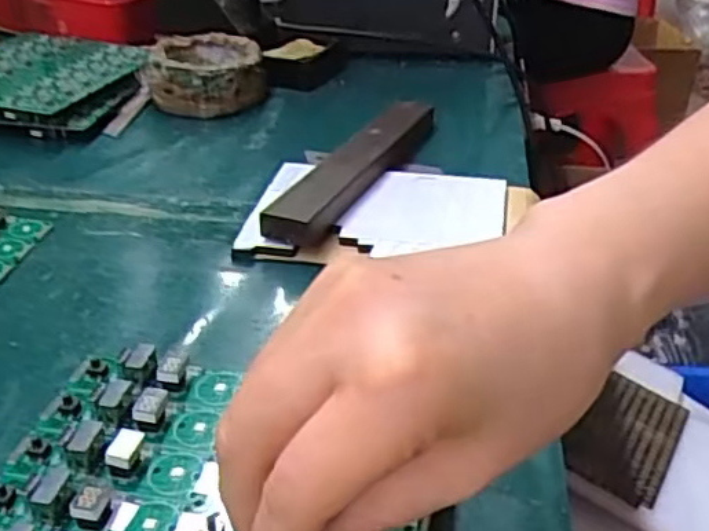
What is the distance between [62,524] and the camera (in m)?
0.25

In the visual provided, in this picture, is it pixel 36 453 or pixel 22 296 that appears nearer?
pixel 36 453

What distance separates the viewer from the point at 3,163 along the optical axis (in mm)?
524

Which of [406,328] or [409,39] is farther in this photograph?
[409,39]

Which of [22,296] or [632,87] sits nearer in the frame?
[22,296]

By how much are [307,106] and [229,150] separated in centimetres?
11.1

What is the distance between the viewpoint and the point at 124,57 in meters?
0.62

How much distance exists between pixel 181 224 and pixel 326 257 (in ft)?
0.30

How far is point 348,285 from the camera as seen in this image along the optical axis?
0.627 feet

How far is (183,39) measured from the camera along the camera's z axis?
24.49 inches

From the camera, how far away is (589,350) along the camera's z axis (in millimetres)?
208

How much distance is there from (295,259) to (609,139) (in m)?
1.30

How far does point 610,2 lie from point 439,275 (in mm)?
1350

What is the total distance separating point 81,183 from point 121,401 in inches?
10.15

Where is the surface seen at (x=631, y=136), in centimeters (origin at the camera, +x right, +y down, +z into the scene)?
(54.6, -25.4, 158.5)

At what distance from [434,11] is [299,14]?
113mm

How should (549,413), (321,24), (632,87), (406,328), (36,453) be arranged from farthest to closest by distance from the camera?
(632,87)
(321,24)
(36,453)
(549,413)
(406,328)

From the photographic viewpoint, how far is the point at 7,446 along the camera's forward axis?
315 mm

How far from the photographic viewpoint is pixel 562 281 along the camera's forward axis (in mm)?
214

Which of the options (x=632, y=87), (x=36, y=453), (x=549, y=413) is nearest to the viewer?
(x=549, y=413)

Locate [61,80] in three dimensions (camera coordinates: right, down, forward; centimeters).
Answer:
(-21.1, -13.3, 58.1)

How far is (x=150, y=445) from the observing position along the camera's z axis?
275 mm

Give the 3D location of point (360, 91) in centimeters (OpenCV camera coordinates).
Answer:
(0.5, -14.8, 68.3)
